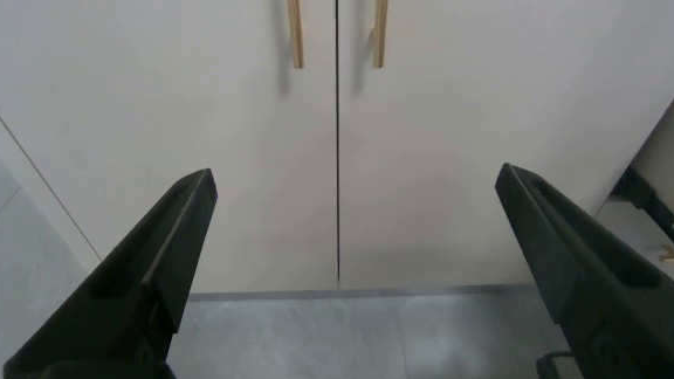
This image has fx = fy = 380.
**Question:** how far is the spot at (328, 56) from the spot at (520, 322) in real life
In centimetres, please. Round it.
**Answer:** The distance is about 72cm.

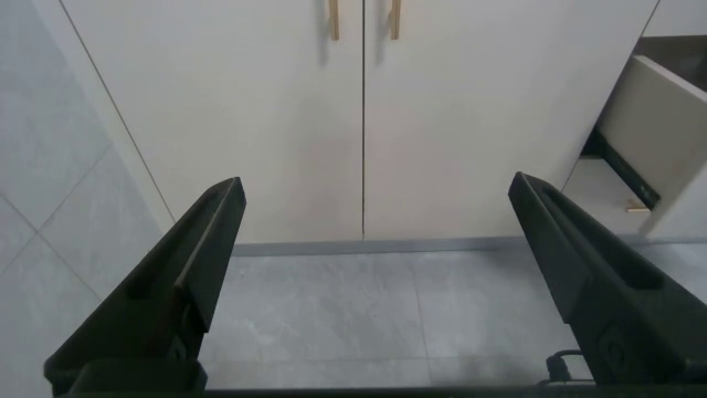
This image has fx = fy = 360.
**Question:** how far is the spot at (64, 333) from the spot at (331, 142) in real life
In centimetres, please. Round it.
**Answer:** The distance is about 50cm.

